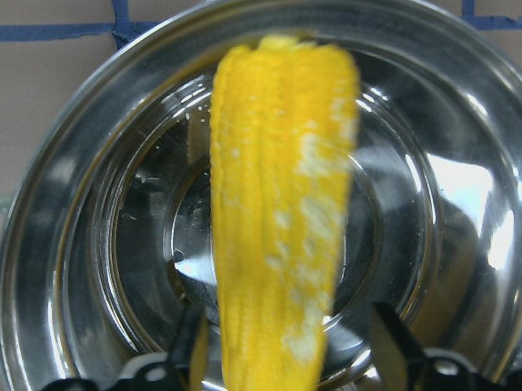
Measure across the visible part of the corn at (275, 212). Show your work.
True span ≈ 6.0 cm
Edges: (211, 211), (346, 215)
Apparent span = √((346 - 211)² + (215 - 211)²) = 135 px
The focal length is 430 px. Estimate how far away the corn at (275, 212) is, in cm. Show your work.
Distance = focal length · true span / apparent span = 430 · 6.0 / 135 = 19.1 cm
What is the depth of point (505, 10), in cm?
29.0
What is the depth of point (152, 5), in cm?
25.7
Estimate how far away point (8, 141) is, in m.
0.258
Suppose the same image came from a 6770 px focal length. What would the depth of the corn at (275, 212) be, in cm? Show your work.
Distance = focal length · true span / apparent span = 6770 · 6.0 / 135 = 300.9 cm
